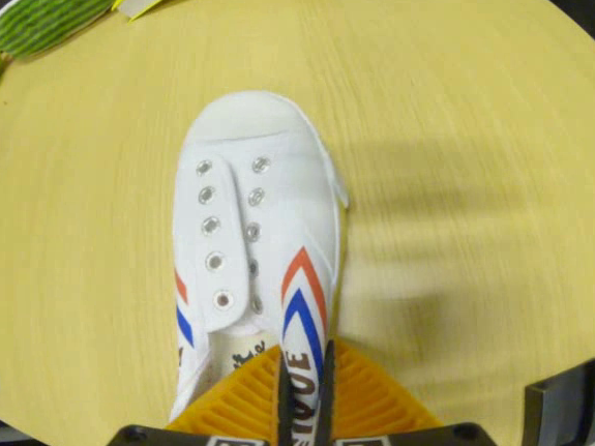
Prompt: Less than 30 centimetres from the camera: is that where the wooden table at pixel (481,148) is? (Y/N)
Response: Y.

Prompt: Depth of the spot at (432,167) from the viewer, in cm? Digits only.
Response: 18.7

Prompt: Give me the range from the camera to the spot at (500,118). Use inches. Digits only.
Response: 7.5

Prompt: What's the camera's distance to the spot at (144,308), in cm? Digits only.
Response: 18.8

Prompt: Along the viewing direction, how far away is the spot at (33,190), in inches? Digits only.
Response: 9.8

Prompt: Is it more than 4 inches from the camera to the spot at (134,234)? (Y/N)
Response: Y.

